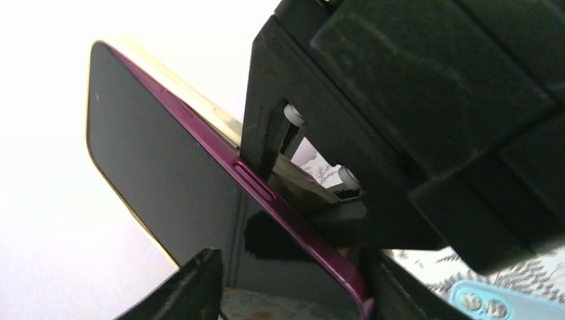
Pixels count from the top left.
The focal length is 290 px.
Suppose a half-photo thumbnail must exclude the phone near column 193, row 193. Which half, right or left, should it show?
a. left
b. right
b.

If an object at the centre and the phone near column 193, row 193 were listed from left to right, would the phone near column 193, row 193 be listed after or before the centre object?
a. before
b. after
a.

